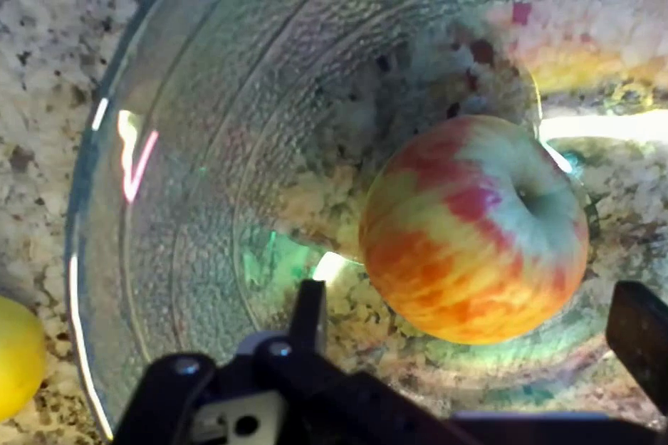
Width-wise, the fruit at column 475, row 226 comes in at 7.2 cm.
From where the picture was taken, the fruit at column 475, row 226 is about 15.6 cm away.
